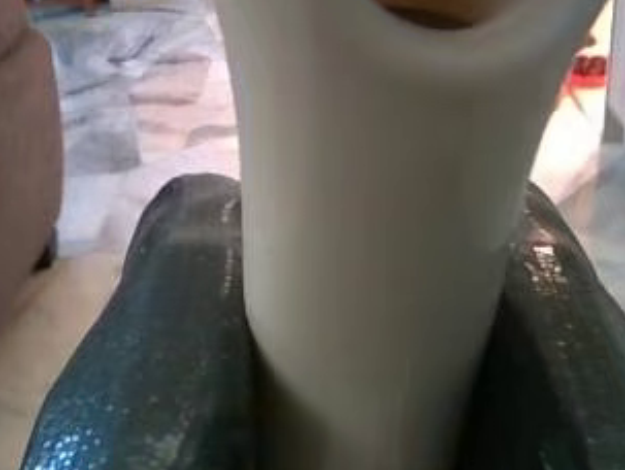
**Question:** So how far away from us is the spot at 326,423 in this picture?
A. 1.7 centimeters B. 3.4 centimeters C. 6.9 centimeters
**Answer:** C

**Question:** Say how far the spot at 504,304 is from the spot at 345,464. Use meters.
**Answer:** 0.020 meters

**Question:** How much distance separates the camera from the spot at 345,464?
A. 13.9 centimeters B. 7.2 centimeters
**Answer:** B

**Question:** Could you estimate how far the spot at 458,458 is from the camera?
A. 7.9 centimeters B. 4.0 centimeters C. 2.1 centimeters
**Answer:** A

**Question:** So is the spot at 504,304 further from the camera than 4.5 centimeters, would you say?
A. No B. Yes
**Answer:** B

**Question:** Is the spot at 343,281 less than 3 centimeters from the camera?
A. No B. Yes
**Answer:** A

